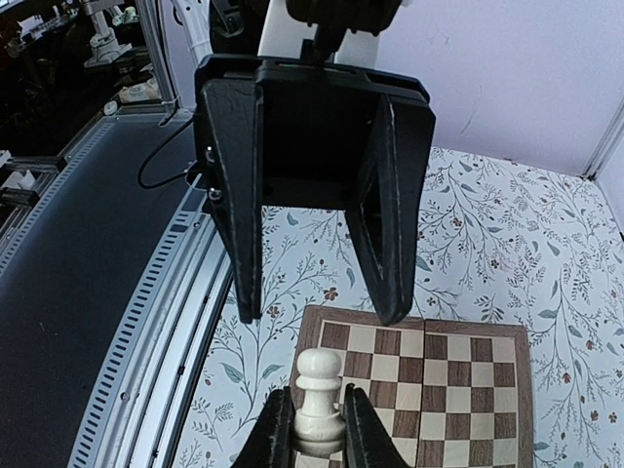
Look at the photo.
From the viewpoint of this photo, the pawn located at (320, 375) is 8 cm away.
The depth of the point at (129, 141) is 66 cm.
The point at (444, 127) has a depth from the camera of 65 cm.
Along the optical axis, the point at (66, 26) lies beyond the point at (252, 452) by 202 cm.
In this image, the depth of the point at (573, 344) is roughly 35 cm.
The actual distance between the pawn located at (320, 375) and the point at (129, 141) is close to 75 cm.
